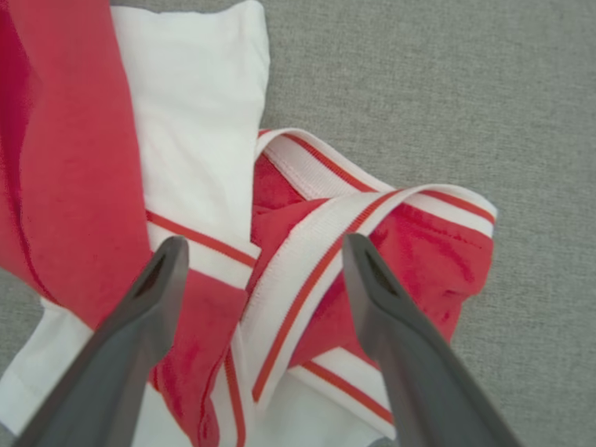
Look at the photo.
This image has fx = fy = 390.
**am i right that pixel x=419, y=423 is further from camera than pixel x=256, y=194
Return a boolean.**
false

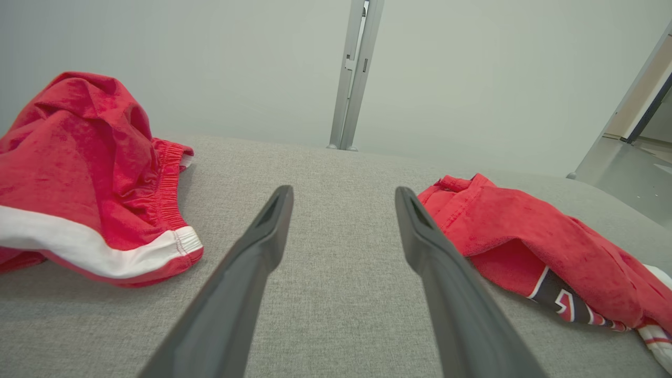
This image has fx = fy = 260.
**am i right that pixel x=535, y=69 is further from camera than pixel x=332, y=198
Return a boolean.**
true

